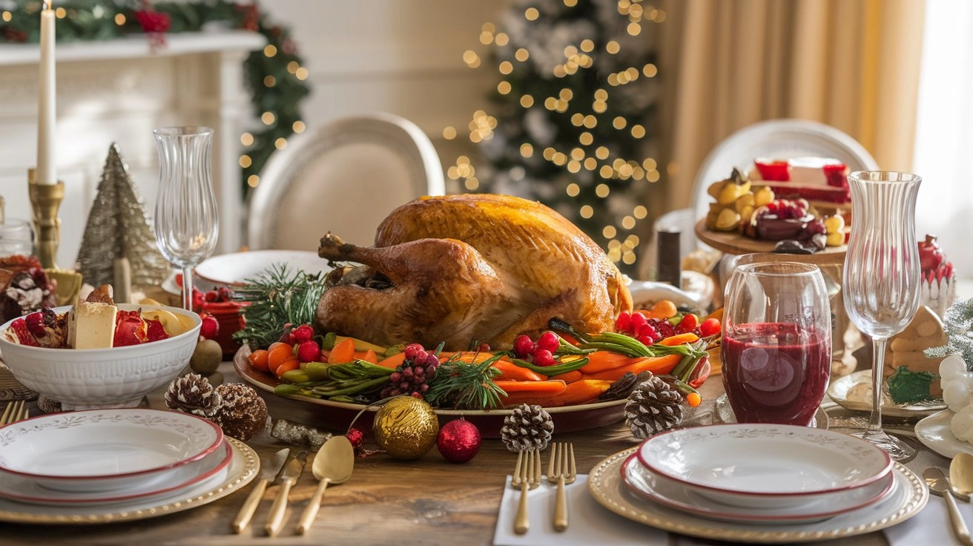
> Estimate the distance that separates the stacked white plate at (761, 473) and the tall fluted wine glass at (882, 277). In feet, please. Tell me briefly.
~0.9 feet
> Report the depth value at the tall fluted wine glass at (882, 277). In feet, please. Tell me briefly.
5.6 feet or so.
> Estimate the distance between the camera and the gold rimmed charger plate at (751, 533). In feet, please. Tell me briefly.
I'd estimate 4.9 feet.
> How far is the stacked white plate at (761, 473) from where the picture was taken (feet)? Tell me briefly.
Around 5.2 feet.
